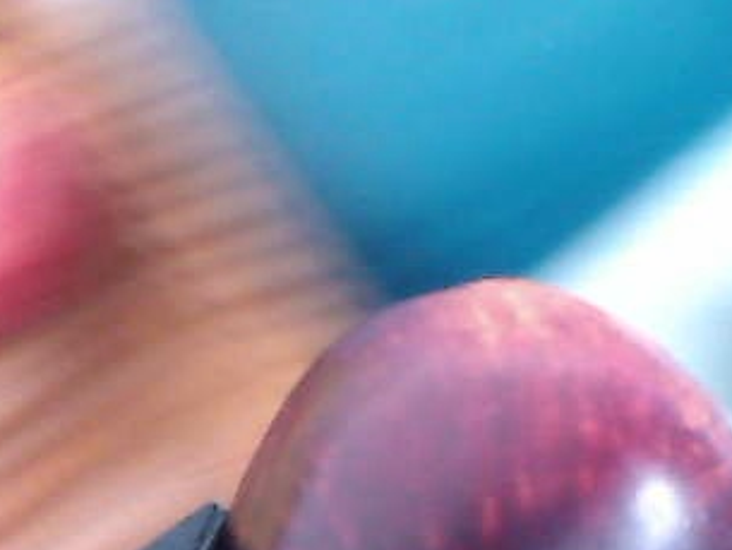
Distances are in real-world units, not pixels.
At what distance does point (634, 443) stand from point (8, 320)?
0.880ft

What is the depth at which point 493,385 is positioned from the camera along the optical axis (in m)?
0.097

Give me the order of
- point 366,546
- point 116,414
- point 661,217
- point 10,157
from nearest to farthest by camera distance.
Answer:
point 366,546 < point 10,157 < point 116,414 < point 661,217

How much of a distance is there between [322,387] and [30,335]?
0.242 meters

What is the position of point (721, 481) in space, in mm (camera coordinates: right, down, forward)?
(32, 19, 95)

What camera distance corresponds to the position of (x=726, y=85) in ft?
1.186

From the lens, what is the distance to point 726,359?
13.22 inches

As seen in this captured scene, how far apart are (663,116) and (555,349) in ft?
0.906

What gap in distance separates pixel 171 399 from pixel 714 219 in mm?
181

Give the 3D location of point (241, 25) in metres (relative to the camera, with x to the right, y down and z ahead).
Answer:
(-0.041, -0.082, 0.367)

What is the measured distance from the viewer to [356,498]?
96 mm

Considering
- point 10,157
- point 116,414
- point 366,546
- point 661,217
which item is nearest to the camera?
point 366,546

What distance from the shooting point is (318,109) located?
1.174 feet

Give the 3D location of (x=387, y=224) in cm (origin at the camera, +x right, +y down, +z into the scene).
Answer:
(0.7, -1.6, 34.5)

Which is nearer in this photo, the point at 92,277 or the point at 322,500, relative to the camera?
the point at 322,500

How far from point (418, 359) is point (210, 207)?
0.823 ft

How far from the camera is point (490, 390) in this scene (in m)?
0.097

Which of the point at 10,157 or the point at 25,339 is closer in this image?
the point at 10,157

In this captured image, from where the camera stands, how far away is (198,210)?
346 mm

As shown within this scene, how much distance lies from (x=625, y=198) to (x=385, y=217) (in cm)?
7.9

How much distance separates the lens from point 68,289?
13.22 inches

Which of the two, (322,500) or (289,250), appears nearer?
(322,500)

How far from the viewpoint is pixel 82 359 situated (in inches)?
13.01
